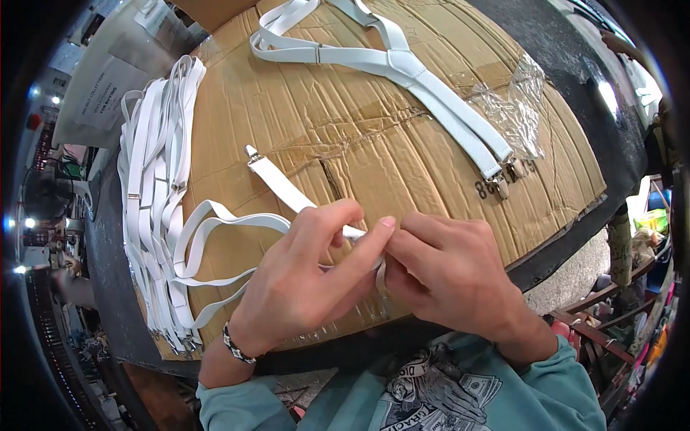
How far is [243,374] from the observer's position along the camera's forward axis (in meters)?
0.213

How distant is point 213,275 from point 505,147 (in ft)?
1.423

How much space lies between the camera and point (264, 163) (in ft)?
0.859

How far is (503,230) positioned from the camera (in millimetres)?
205

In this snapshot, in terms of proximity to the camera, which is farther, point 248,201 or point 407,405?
point 248,201

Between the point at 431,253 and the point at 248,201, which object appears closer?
the point at 431,253

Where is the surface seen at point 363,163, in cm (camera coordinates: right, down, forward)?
(1.5, -6.5, 24.5)

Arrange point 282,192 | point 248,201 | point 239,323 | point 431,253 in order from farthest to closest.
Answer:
point 248,201 → point 282,192 → point 239,323 → point 431,253

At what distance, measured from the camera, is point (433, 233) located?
141 mm

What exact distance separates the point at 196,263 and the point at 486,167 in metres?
0.409

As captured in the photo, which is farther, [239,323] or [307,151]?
[307,151]

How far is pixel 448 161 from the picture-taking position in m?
0.226

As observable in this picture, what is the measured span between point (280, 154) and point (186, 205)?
7.73 inches

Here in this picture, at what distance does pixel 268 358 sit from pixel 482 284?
0.304 m

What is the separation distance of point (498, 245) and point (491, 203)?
4.9 centimetres

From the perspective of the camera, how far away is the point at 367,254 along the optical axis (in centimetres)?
13.8

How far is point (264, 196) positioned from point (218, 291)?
161 millimetres

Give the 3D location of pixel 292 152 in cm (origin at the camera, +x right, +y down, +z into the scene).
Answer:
(-7.5, -8.8, 26.6)

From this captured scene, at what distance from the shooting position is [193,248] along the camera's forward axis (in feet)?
0.850

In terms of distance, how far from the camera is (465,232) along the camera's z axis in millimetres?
132

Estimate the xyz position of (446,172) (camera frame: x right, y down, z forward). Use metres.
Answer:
(0.107, -0.054, 0.225)

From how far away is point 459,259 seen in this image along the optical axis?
0.390 ft

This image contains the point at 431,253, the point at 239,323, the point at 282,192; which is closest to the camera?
the point at 431,253
